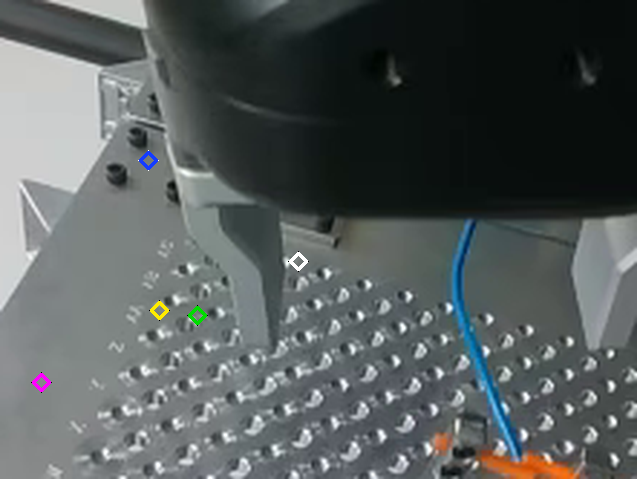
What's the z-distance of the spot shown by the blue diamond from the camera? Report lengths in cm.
44.7 centimeters
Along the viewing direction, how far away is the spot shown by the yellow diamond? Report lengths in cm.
38.2 centimeters
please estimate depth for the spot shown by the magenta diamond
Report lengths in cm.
34.8 centimeters
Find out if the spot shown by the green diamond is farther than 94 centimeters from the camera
No
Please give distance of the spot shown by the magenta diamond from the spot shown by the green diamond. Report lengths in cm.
6.9 centimeters
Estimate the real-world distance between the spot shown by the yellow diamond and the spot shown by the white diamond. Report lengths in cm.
7.1 centimeters
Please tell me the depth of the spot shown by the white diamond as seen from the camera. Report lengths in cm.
41.7 centimeters
